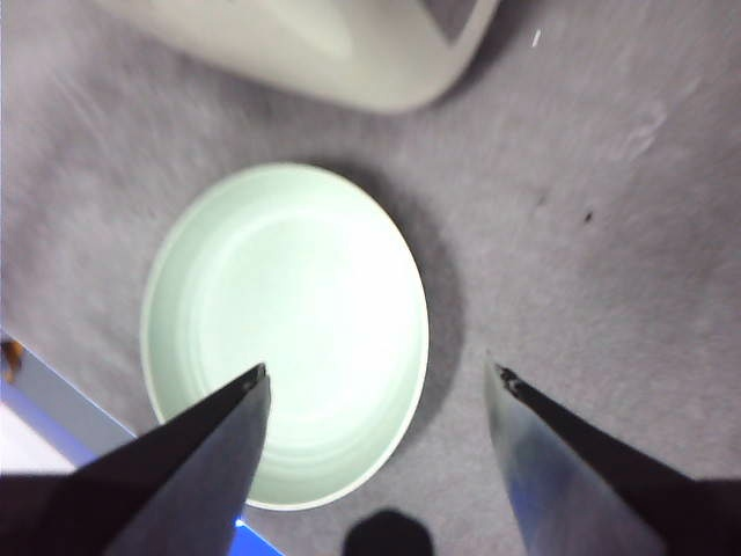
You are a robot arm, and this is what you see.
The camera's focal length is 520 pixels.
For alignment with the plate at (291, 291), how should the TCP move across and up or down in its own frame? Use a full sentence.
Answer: Aligning the claw with the plate at (291, 291) in the end effector's frame takes 5.6 cm to the left and 5.6 cm down.
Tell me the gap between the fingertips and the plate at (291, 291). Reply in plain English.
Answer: Straight-line range from the fingertips to the plate at (291, 291): 20.6 cm.
